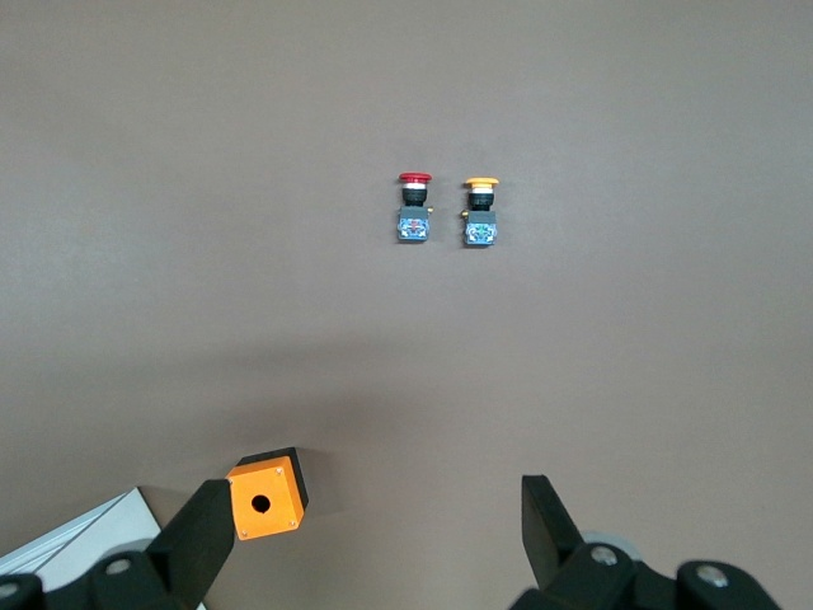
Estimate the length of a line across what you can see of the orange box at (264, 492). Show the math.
Actual size: about 8.6 cm
Opposite edges: (258, 459), (273, 533)
Size in the image = sqrt((273 - 258)^2 + (533 - 459)^2) = 76 px
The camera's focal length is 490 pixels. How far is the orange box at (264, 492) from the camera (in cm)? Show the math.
Distance = focal length * actual size / size in the image = 490 * 8.6 / 76 = 55.4 cm
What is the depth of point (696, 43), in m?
0.573
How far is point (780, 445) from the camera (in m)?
0.619
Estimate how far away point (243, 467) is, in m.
0.590
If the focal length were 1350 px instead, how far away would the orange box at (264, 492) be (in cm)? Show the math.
Distance = focal length * actual size / size in the image = 1350 * 8.6 / 76 = 152.8 cm
